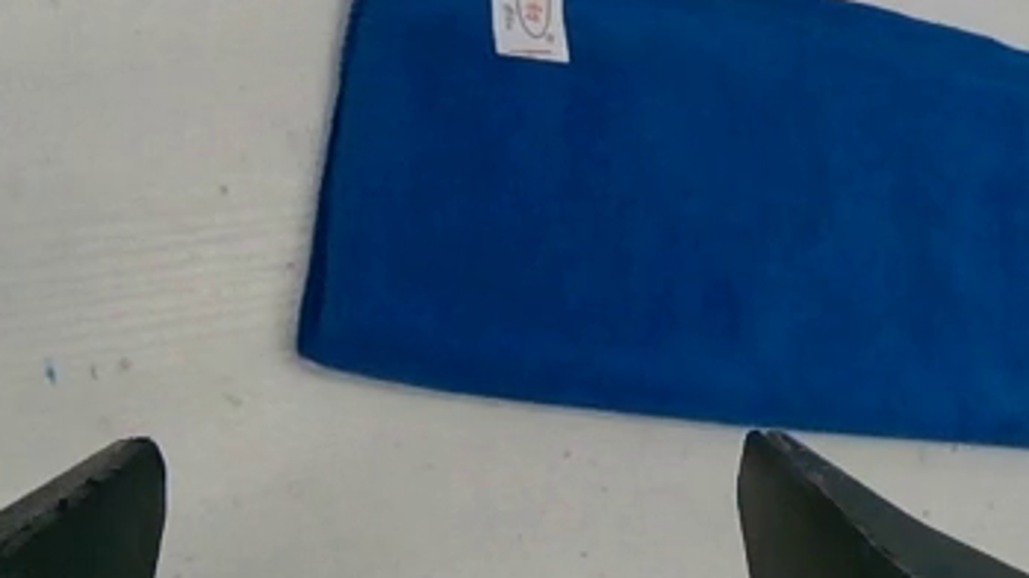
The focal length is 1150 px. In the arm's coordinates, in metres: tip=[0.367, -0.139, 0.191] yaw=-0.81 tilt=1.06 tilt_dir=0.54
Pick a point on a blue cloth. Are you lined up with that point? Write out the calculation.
Blue cloth: at (788, 207)
Going straight down, the gripper lands at: (234, 453)
Offset right in the picture ≈ 0.180 m
Offset up in the picture ≈ 0.083 m
Picture right, in the arm's axes = (cos(yaw), sin(yaw)) = (cos(-0.81), sin(-0.81)) = (0.689, -0.724)
Picture up, in the arm's axes = (-sin(yaw), cos(yaw)) = (0.724, 0.689)
Move = offset right × picture right + offset up × picture up = 0.180 × (0.689, -0.724) + 0.083 × (0.724, 0.689) = (0.184, -0.073) m
New position = tip + move = (0.367, -0.139) + (0.184, -0.073) = (0.551, -0.212) m
Distance to move = √(0.184² + (-0.073)²) = 0.198 m
Lined up (within 0.02 m)? 0.198 ≥ 0.02, so no
